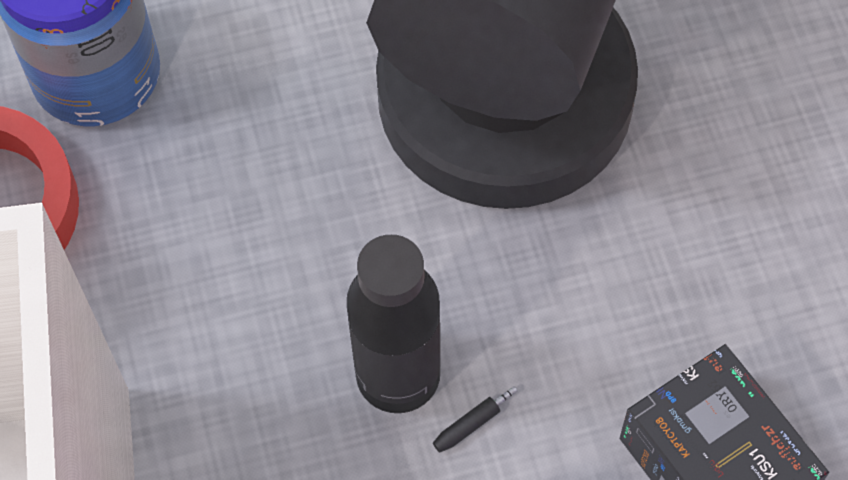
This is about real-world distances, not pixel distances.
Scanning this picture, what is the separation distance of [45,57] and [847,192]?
0.428m

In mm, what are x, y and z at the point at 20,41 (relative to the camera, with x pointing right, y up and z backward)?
(-205, 101, -924)

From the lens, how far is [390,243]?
81.4 centimetres

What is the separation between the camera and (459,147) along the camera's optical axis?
95.0cm

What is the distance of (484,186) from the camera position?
3.109 ft

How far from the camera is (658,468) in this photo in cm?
88.6

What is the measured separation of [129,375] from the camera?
0.937 metres

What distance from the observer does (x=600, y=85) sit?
965 millimetres

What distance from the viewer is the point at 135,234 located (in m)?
0.970

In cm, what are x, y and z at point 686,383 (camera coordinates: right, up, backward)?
(12.7, -7.0, -88.2)

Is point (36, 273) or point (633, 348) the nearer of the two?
point (36, 273)

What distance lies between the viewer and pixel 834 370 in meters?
0.933

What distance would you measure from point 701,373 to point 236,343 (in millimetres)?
240

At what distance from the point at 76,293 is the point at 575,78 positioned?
0.247 meters

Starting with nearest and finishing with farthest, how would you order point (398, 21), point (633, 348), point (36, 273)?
point (36, 273) < point (398, 21) < point (633, 348)

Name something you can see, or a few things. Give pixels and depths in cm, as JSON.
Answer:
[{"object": "plug", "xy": [471, 421], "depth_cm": 91.4}]

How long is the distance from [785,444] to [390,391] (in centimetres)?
19.3
